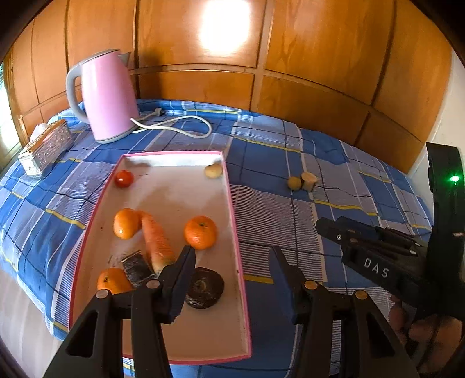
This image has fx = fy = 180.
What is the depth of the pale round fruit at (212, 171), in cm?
29.0
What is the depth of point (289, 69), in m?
0.38
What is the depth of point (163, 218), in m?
0.23
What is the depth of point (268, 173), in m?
0.33
